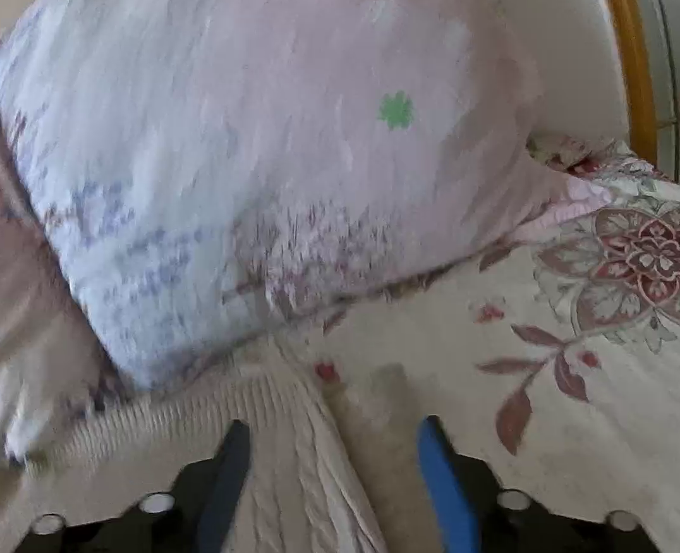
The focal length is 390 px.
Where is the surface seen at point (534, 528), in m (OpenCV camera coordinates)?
(0.040, 0.050, 0.060)

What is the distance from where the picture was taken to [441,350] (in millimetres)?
238

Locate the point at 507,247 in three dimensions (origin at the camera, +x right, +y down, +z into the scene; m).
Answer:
(0.133, -0.026, 0.291)

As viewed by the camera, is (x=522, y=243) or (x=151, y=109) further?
(x=522, y=243)

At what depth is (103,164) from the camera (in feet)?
0.75

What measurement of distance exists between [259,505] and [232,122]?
22.5 centimetres

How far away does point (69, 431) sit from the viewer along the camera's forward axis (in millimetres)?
283

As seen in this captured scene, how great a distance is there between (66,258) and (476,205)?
1.056ft

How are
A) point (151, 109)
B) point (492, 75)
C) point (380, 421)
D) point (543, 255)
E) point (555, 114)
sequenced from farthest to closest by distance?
point (555, 114), point (543, 255), point (492, 75), point (151, 109), point (380, 421)

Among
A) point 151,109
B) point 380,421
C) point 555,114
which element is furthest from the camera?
point 555,114

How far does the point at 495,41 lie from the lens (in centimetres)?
23.9

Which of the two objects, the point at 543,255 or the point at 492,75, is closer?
the point at 492,75

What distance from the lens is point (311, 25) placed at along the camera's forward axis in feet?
0.67

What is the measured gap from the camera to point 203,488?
7.7 cm

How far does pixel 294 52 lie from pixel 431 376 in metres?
0.21

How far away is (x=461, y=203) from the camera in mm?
258

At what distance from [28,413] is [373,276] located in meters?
0.34

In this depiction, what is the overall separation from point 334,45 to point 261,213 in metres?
0.12

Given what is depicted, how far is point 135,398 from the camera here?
298 millimetres

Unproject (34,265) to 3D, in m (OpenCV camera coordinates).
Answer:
(-0.275, -0.020, 0.274)

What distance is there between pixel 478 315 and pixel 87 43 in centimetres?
33.7

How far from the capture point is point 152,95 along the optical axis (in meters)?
0.21

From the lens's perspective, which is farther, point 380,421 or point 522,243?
point 522,243
